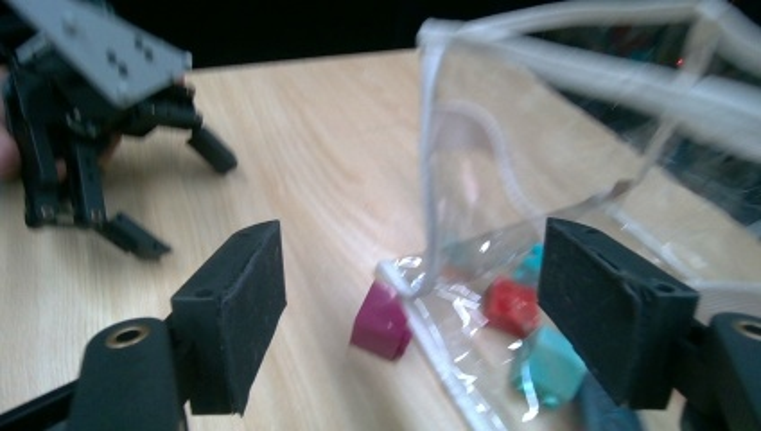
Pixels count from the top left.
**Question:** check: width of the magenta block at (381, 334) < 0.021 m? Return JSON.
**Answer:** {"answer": false}

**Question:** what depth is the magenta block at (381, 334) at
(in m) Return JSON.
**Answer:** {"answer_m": 0.224}

